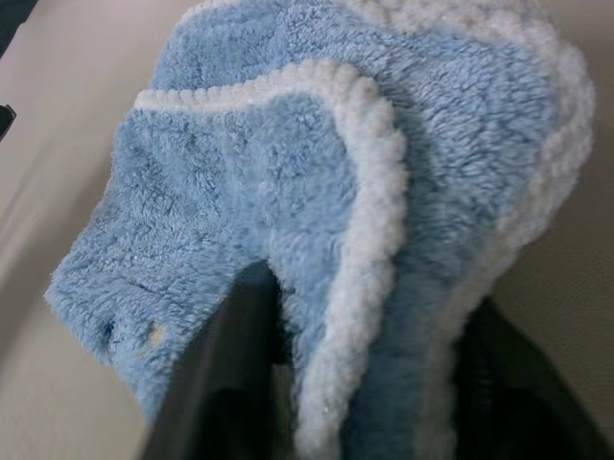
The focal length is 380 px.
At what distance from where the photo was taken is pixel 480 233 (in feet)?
0.203

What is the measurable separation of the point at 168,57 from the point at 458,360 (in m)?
0.117

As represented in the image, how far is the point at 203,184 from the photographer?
11.3 centimetres

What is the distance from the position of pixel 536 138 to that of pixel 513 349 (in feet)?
0.115

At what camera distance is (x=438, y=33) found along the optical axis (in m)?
0.073

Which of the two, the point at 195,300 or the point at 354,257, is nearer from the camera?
the point at 354,257

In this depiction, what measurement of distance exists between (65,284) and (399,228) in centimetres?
11.1

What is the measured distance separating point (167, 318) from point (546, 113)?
8.7 cm

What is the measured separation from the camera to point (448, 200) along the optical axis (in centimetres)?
6.3

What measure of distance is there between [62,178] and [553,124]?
11.97 inches

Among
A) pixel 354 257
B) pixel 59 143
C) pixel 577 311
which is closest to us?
pixel 354 257

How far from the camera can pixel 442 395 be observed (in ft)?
0.215

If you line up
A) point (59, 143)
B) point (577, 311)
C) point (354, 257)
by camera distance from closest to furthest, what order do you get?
point (354, 257) < point (577, 311) < point (59, 143)

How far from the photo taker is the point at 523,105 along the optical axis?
62 millimetres

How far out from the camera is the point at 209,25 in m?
0.112

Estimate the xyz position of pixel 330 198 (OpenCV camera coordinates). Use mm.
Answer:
(5, -6, 70)

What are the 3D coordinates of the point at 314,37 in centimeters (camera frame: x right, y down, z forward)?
(0.2, -4.4, 8.6)

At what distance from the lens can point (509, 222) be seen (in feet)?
0.205

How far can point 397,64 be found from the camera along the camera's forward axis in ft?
0.243

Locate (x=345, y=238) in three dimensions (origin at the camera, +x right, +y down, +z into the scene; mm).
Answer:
(7, 1, 64)

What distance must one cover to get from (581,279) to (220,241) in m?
0.092

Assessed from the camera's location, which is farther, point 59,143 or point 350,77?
point 59,143
